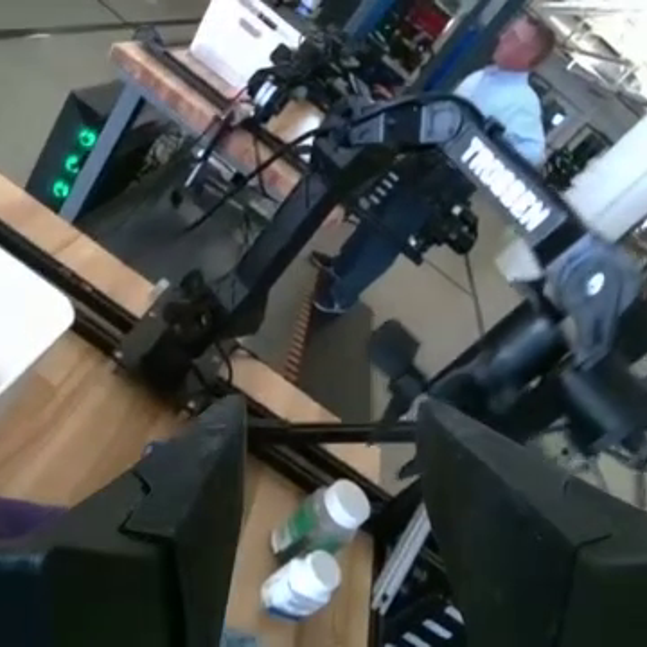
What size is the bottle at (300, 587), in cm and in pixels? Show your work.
Physical size ≈ 8.7 cm
Endpoints: (265, 605), (339, 568)
Size in the image = √((339 − 265)² + (605 − 568)²) = 83 px
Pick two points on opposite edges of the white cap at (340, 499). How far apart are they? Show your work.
Physical size ≈ 5.3 cm
Endpoints: (328, 487), (364, 522)
Size in the image = √((364 − 328)² + (522 − 487)²) = 50 px
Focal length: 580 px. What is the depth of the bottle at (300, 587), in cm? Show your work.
Depth = focal length × physical size ÷ size in the image = 580 × 8.7 ÷ 83 = 60.8 cm
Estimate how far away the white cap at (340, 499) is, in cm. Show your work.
Depth = focal length × physical size ÷ size in the image = 580 × 5.3 ÷ 50 = 61.5 cm
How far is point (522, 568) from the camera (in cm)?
7.1
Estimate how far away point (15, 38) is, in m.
3.293
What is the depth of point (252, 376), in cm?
86.1
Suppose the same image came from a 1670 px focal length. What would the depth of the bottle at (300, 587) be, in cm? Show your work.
Depth = focal length × physical size ÷ size in the image = 1670 × 8.7 ÷ 83 = 175.0 cm
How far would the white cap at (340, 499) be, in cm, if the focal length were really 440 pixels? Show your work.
Depth = focal length × physical size ÷ size in the image = 440 × 5.3 ÷ 50 = 46.6 cm
